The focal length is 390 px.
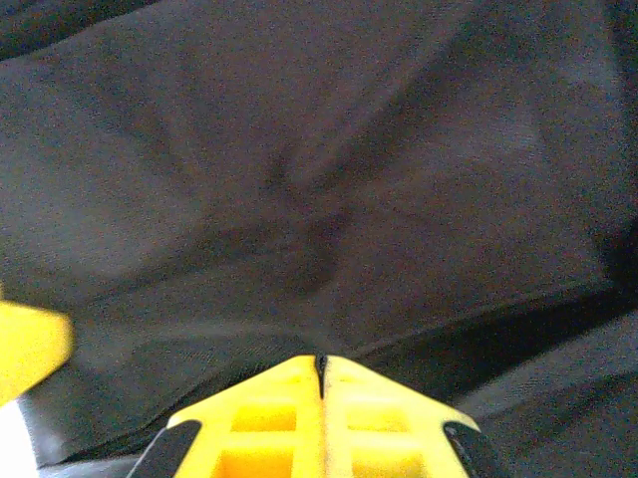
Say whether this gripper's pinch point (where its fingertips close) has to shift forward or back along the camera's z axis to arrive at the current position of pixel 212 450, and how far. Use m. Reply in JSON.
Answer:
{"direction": "back", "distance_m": 0.036}

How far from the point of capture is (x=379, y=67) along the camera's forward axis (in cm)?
15.1

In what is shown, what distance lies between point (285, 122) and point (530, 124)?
9.5 cm

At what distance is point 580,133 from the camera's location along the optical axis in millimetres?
145

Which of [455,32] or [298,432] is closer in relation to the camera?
[298,432]

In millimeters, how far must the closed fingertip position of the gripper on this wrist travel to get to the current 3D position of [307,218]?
79

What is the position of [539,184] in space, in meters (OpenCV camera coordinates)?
(0.085, -0.021, 0.148)

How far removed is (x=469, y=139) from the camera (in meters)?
0.149

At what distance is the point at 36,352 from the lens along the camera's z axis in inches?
5.07

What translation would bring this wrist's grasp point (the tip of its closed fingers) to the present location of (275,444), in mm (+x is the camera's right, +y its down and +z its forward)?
(-8, -3, -35)

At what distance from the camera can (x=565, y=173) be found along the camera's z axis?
5.79 inches

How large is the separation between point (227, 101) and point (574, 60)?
134 mm

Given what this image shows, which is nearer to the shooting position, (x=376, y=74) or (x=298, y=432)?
(x=298, y=432)

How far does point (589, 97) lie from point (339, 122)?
0.306 ft

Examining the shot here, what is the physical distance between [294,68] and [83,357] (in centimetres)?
14.7

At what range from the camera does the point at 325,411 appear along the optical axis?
67 mm

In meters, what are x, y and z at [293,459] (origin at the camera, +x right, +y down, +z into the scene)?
(-0.003, 0.031, 0.055)

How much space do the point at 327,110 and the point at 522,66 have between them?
76 mm

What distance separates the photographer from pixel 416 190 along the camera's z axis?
5.97 inches

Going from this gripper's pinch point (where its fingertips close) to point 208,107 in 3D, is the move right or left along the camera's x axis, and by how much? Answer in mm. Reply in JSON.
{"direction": "left", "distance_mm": 47}

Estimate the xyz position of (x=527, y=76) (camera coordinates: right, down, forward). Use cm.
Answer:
(8.0, -6.2, 14.7)

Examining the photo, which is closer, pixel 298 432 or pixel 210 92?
pixel 298 432

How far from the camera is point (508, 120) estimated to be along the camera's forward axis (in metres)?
0.148

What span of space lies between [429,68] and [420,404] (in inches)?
4.93

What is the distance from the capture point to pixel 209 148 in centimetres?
16.2
